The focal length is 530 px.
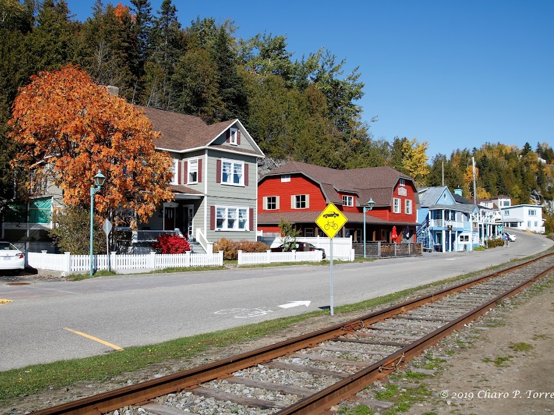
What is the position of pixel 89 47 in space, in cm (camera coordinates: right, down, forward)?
(-2034, -1737, 5764)

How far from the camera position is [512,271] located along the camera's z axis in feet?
89.5

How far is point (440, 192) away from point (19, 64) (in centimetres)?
5119

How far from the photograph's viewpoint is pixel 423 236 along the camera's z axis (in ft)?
215

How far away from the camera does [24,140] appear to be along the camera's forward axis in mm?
27410

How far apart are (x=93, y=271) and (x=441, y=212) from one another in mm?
51678

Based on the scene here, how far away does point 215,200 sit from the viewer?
113ft

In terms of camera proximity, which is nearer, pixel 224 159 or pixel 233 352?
pixel 233 352

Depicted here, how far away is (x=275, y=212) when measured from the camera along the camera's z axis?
1969 inches

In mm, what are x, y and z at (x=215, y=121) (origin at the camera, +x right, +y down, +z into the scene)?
(-6703, -9366, 57737)

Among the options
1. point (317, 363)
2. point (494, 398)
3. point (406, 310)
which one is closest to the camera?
point (494, 398)

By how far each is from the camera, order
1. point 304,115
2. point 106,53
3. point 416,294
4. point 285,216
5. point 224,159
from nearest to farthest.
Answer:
point 416,294 → point 224,159 → point 285,216 → point 106,53 → point 304,115

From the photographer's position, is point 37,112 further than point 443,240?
No

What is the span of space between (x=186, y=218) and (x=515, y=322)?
26031mm

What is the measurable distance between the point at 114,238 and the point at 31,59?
62.2 feet

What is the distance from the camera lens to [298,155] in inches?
2604

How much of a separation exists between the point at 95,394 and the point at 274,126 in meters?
60.2

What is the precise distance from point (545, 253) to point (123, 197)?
142 ft

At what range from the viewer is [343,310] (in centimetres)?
1403

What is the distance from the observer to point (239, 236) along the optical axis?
1422 inches

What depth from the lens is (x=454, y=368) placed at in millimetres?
7982

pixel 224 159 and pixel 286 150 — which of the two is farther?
pixel 286 150

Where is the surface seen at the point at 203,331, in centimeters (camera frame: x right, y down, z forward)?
(-162, 274, 1167)
